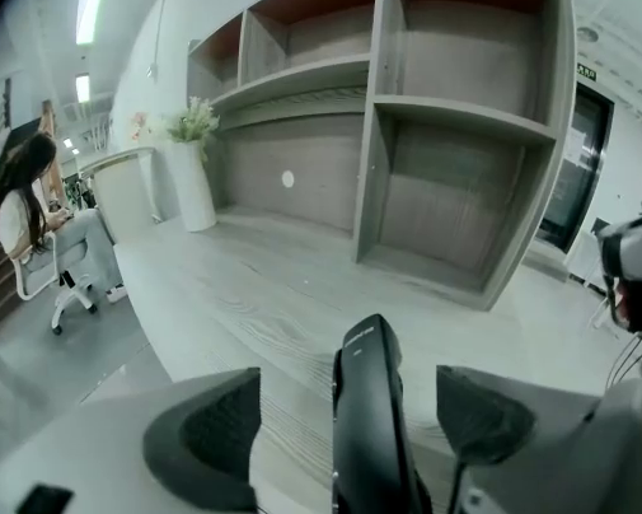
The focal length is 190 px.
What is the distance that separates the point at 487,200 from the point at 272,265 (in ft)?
1.411

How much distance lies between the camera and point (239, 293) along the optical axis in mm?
294

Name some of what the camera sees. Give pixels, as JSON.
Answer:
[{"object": "black telephone handset", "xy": [374, 448]}]

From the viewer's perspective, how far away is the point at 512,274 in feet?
0.644

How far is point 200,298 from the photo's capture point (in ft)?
0.934

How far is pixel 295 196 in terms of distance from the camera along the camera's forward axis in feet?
1.856

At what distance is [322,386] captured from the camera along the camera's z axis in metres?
0.168

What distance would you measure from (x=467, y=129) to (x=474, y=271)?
286mm

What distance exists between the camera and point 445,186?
0.323 meters

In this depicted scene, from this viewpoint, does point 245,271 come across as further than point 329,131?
No

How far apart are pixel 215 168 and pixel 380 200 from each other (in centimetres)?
60.9

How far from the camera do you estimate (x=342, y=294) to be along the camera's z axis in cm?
28.8

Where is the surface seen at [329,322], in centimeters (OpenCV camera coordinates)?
(1.0, 8.5, 24.1)

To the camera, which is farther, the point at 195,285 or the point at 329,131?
the point at 329,131

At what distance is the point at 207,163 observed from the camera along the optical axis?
0.611 metres

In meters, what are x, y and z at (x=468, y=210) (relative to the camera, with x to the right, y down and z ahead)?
(0.286, -0.100, 0.310)

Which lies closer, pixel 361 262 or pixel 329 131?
pixel 361 262

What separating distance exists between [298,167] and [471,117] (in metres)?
0.429
